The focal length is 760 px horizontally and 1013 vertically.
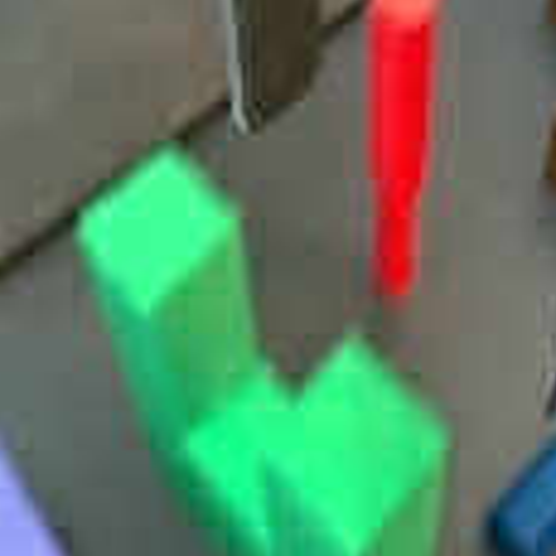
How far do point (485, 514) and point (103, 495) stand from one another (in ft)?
0.446

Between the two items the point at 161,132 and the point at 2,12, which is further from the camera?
the point at 161,132

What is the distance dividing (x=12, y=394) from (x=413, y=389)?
0.504ft

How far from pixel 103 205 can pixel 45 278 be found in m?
0.137

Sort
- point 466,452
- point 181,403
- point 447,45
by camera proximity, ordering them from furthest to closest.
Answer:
point 447,45 > point 466,452 > point 181,403

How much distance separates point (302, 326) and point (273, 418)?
0.285 ft

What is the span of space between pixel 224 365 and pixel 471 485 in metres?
0.102

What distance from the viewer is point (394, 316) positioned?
0.998 ft

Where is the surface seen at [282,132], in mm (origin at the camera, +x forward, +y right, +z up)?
(363, 3, 50)

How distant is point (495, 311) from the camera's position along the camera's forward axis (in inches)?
11.84

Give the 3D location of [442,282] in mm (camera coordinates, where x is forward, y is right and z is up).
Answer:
(311, 68, -2)

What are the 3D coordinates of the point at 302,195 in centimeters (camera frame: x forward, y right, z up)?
(34.1, 1.1, 2.7)

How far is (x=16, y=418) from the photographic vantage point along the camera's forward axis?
295 millimetres

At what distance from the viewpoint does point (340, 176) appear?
346mm

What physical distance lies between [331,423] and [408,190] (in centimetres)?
12.3

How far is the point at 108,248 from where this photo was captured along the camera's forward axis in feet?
0.643

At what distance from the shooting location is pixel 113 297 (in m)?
0.202

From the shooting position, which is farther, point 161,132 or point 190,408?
point 161,132

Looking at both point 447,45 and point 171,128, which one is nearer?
point 171,128

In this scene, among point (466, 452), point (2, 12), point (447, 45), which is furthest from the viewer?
point (447, 45)

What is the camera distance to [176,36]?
0.356 meters

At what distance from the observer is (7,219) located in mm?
326

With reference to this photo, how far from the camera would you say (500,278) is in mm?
309
